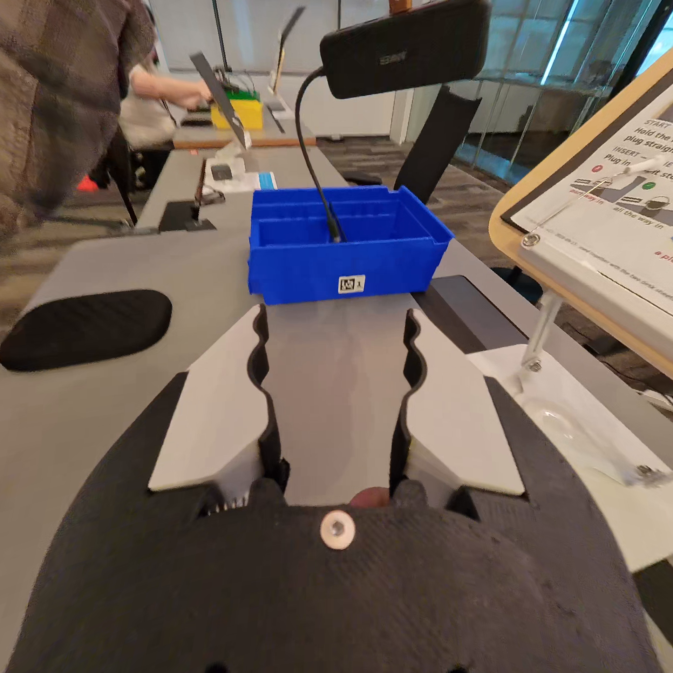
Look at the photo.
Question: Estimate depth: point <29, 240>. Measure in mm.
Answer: 2120 mm

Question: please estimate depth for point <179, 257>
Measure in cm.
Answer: 52.4 cm

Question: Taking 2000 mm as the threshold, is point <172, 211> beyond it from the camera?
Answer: no

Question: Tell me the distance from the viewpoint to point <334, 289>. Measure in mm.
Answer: 435 mm

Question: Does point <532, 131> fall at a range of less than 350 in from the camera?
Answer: yes

